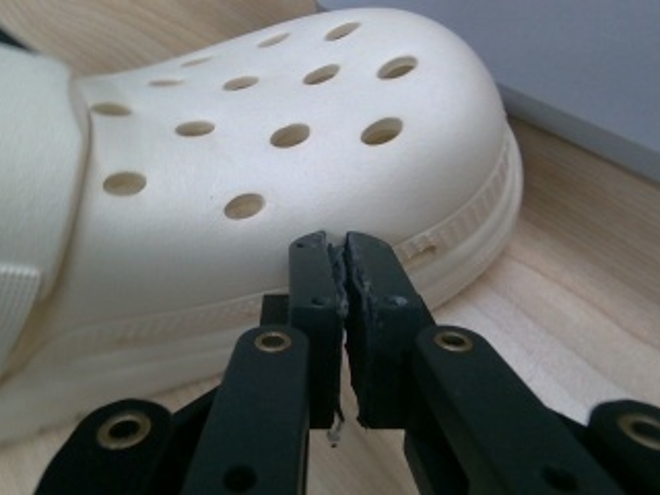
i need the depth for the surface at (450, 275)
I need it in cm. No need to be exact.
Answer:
14
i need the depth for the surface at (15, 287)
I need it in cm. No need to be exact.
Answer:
9
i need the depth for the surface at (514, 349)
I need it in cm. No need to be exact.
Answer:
14
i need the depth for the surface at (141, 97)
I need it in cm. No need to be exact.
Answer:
13
